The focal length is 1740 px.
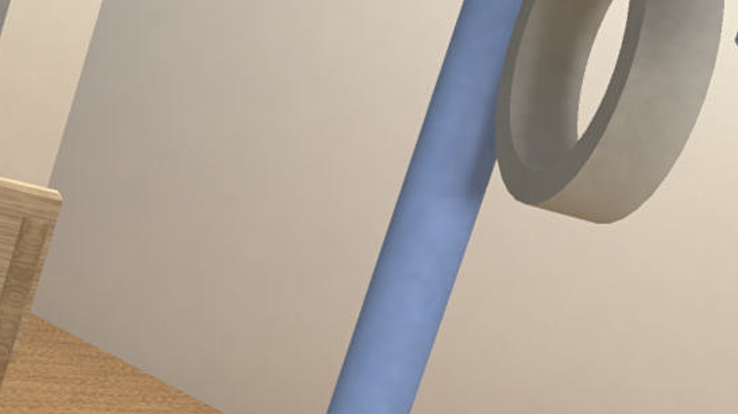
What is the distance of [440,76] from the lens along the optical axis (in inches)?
22.74

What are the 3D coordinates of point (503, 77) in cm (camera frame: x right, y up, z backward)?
(4.4, 4.2, -56.1)

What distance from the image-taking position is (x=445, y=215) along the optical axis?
57.7cm

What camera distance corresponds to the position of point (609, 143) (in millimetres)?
481

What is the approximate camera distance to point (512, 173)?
53.5 cm

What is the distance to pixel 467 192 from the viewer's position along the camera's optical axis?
57.7 centimetres

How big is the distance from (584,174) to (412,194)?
0.10 metres

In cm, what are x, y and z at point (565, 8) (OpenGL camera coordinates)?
(6.3, 6.3, -55.4)

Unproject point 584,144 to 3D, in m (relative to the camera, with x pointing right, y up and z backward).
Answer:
(0.061, 0.017, -0.489)

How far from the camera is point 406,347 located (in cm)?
58.7

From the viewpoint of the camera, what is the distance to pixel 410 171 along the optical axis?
1.912ft

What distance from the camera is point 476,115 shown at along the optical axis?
57.0 cm

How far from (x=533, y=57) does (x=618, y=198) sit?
0.249ft

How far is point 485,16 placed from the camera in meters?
0.56
